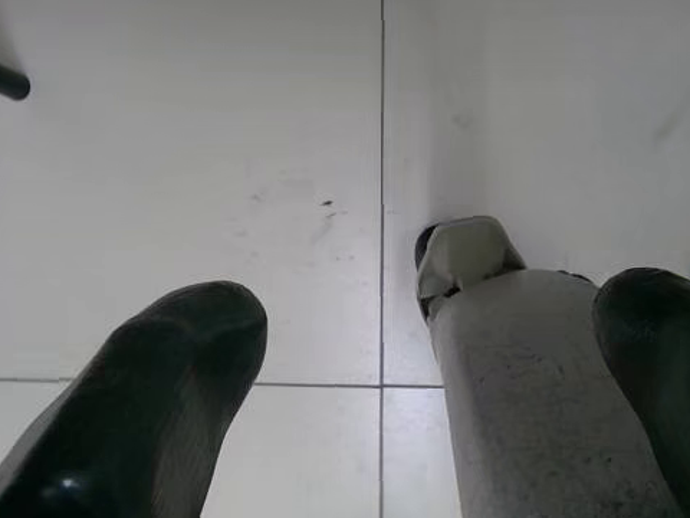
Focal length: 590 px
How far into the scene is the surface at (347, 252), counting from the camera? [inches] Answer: 23.6 inches
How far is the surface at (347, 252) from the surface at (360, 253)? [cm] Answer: 1.3 centimetres
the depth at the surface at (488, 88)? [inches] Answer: 22.5 inches
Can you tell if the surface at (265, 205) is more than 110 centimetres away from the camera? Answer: nope
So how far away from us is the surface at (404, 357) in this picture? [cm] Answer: 60.3 centimetres
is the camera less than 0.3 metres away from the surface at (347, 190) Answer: nope
